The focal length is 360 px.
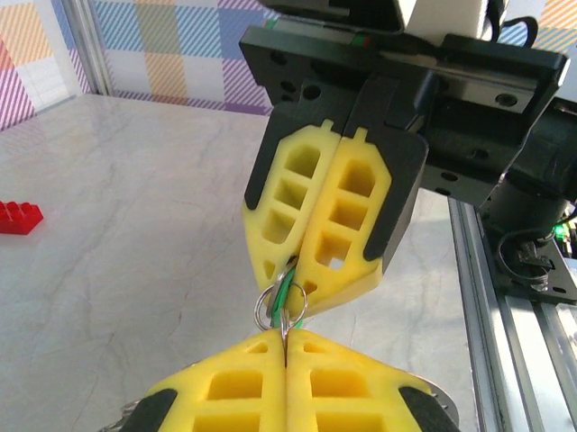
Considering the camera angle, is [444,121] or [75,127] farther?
[75,127]

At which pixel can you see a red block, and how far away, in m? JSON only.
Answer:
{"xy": [18, 217], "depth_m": 0.377}

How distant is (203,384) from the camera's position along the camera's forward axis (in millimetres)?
65

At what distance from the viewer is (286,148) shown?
0.118m

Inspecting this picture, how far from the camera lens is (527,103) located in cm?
10.4

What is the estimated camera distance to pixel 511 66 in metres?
0.102

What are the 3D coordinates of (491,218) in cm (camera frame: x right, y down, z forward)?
(22.5, 0.1, 37.9)

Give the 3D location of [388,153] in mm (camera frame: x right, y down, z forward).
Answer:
(31, -19, 105)

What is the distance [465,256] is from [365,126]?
0.318 meters

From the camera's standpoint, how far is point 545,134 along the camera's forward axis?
30.0 centimetres

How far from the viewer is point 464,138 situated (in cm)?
12.1

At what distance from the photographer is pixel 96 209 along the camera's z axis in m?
0.421

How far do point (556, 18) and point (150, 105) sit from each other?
67.9 cm

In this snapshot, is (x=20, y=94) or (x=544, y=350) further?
(x=20, y=94)

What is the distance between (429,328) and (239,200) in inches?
10.06

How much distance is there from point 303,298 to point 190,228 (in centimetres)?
30.3

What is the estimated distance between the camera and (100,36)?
73.6cm

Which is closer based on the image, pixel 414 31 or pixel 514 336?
pixel 414 31

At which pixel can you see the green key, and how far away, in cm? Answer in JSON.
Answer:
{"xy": [284, 298], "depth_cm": 11.3}
